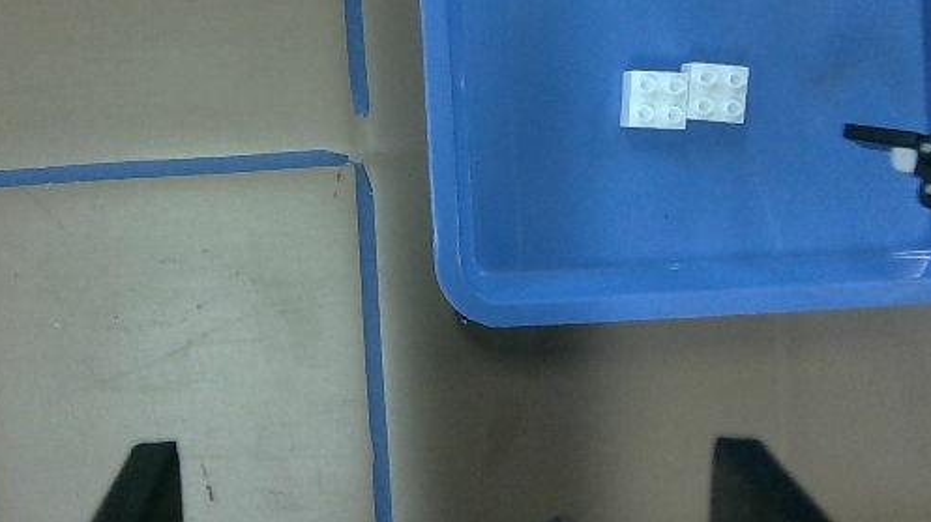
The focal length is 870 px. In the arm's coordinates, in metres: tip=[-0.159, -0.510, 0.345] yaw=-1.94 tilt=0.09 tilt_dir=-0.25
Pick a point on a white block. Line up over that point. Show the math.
White block: pixel (650, 98)
Going straight down, the gripper lands at: (411, 223)
Offset right in the image: about 0.136 m
Offset up in the image: about 0.072 m
Image right, in the arm's axes = (cos(yaw), sin(yaw)) = (cos(-1.94), sin(-1.94)) = (-0.361, -0.933)
Image up, in the arm's axes = (-sin(yaw), cos(yaw)) = (0.933, -0.361)
Move = offset right * image right + offset up * image up = 0.136 * (-0.361, -0.933) + 0.072 * (0.933, -0.361) = (0.018, -0.153) m
Target = tip + move = (-0.159, -0.510) + (0.018, -0.153) = (-0.141, -0.663) m
Length of the move = sqrt(0.018^2 + (-0.153)^2) = 0.154 m
Lined up to begin with (within 0.02 m)? 0.154 >= 0.02, so no
